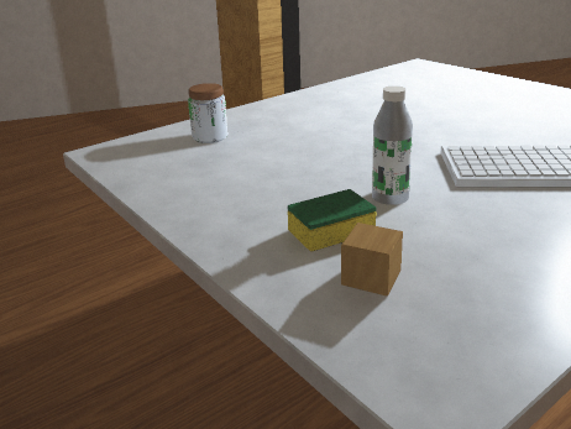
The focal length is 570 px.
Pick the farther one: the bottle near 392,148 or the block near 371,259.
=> the bottle
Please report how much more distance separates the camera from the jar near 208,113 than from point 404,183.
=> 21 centimetres
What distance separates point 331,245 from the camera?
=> 71 centimetres
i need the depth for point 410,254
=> 69 centimetres
